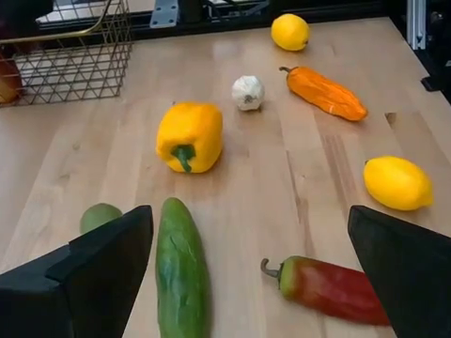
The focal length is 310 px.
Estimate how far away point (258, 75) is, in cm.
48.5
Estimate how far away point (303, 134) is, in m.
0.401
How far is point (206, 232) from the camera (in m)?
0.330
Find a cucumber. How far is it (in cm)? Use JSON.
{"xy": [179, 272], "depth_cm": 26.5}
